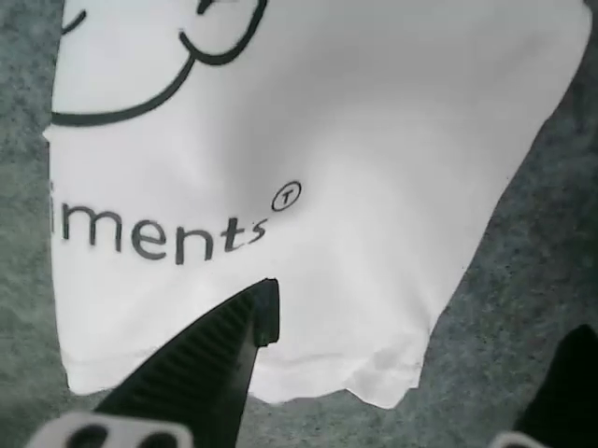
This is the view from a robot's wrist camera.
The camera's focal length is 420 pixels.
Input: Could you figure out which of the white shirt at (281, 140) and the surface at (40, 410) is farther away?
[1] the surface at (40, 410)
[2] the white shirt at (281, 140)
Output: [1] the surface at (40, 410)
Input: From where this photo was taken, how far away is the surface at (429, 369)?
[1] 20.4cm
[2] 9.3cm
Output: [1] 20.4cm
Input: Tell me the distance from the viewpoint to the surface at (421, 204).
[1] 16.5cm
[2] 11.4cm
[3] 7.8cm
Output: [1] 16.5cm
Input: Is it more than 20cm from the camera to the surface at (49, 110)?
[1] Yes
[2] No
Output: [2] No
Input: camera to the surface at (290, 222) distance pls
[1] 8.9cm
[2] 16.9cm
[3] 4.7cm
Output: [2] 16.9cm
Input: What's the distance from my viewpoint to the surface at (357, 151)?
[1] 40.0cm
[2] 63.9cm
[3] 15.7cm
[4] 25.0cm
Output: [3] 15.7cm
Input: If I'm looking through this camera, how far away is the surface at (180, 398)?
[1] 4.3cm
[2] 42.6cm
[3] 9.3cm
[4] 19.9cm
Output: [3] 9.3cm
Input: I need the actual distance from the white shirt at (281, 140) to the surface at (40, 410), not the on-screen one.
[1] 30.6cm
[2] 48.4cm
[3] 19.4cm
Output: [3] 19.4cm
